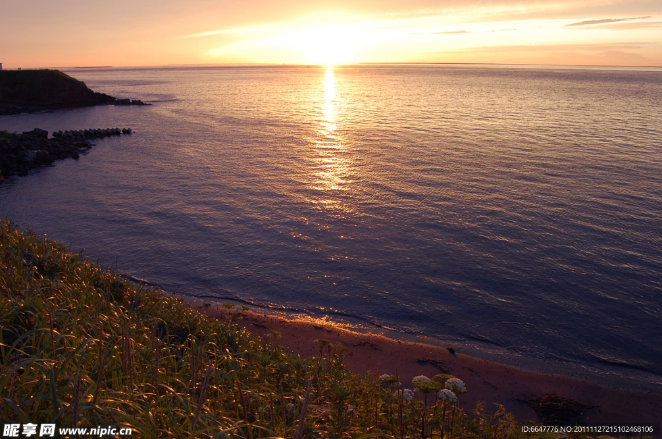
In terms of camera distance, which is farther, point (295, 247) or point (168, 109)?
point (168, 109)

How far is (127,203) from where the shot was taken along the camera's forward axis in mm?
22770

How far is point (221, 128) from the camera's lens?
4843cm

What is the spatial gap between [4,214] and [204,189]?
34.1 feet

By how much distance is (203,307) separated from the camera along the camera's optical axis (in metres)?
13.0

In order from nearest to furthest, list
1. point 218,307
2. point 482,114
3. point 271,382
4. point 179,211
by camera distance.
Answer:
1. point 271,382
2. point 218,307
3. point 179,211
4. point 482,114

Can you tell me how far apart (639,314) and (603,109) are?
61.2m

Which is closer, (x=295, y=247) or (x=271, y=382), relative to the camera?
(x=271, y=382)

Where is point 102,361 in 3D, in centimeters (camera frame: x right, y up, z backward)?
(-208, -129, -346)

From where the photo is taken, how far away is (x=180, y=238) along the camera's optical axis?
714 inches

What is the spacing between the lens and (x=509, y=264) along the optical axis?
50.7 feet

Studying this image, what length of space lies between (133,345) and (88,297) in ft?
9.16

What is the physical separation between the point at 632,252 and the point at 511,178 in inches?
416

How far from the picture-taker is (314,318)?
504 inches

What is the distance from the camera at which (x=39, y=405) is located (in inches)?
145

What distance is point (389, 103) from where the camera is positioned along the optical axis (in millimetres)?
74749

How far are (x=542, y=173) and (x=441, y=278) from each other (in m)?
17.1

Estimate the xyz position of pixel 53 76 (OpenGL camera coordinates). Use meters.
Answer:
(-50.71, 26.11, -69.66)

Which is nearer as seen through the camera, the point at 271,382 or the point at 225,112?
the point at 271,382

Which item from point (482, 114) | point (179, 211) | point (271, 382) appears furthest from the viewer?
point (482, 114)

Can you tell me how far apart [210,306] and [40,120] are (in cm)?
5504

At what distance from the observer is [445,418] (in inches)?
220

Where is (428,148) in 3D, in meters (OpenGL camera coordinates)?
(8.89, 6.51, -35.02)
